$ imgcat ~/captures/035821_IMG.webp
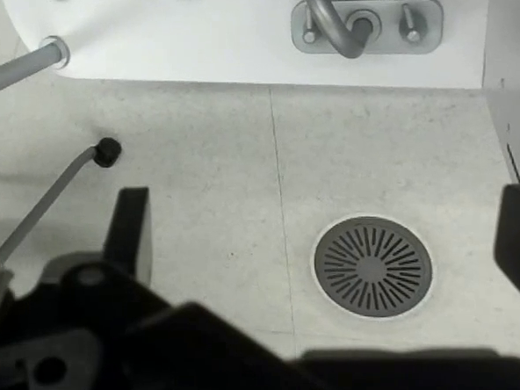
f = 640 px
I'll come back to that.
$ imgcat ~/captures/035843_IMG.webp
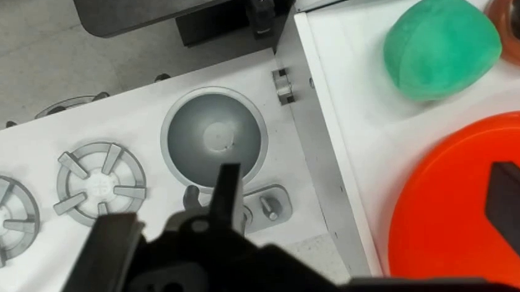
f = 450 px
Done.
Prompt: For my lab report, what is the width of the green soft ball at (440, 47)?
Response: 6 cm

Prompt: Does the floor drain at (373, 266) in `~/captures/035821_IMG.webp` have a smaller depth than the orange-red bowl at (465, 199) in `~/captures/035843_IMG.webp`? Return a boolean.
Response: false

